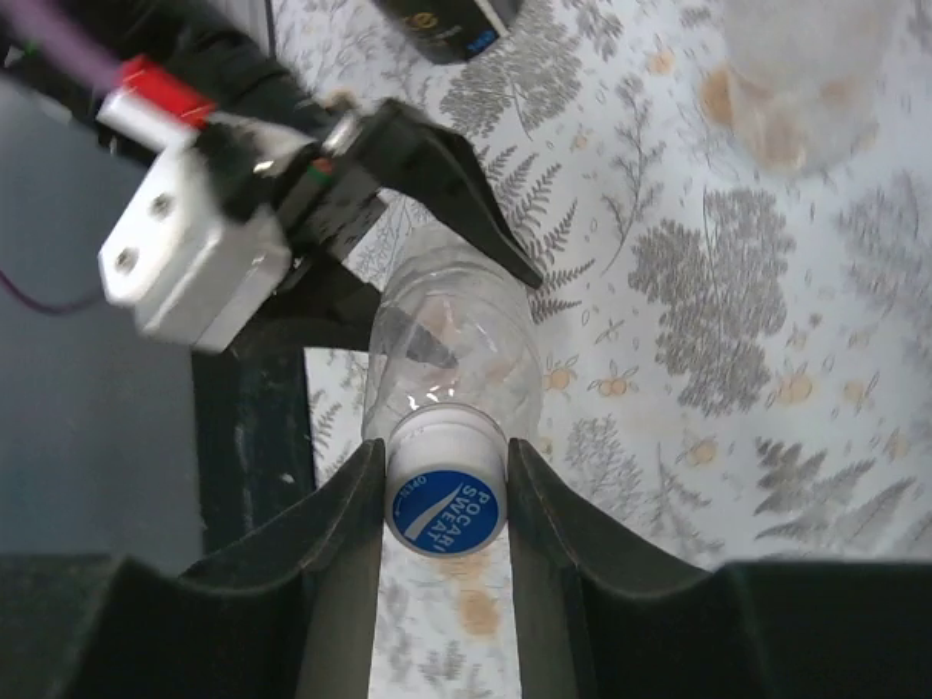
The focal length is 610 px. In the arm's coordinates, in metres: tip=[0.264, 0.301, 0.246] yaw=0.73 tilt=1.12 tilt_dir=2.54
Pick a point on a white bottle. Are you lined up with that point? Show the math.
White bottle: pixel (452, 383)
Spot straight below the gripper: (449, 453)
Gap right in the picture ≈ -0.010 m
Gap up in the picture ≈ 0.021 m
Picture right, in the arm's axes = (cos(yaw), sin(yaw)) = (cos(0.73), sin(0.73)) = (0.745, 0.667)
Picture up, in the arm's axes = (-sin(yaw), cos(yaw)) = (-0.667, 0.745)
Move = gap right · picture right + gap up · picture up = -0.010 · (0.745, 0.667) + 0.021 · (-0.667, 0.745) = (-0.021, 0.009) m
Goal = tip + move = (0.264, 0.301) + (-0.021, 0.009) = (0.243, 0.310) m
Length of the move = √((-0.021)² + 0.009²) = 0.023 m
Lined up (within 0.02 m)? 0.023 ≥ 0.02, so no
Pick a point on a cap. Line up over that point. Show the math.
Cap: pixel (446, 452)
Spot straight below the gripper: (449, 453)
Gap right in the picture ≈ 0.006 m
Gap up in the picture ≈ -0.001 m
Picture right, in the arm's axes = (cos(yaw), sin(yaw)) = (cos(0.73), sin(0.73)) = (0.745, 0.667)
Picture up, in the arm's axes = (-sin(yaw), cos(yaw)) = (-0.667, 0.745)
Move = gap right · picture right + gap up · picture up = 0.006 · (0.745, 0.667) + (-0.001) · (-0.667, 0.745) = (0.005, 0.003) m
Goal = tip + move = (0.264, 0.301) + (0.005, 0.003) = (0.269, 0.304) m
Length of the move = √(0.005² + 0.003²) = 0.006 m
Lined up before moving (within 0.02 m)? 0.006 < 0.02, so yes
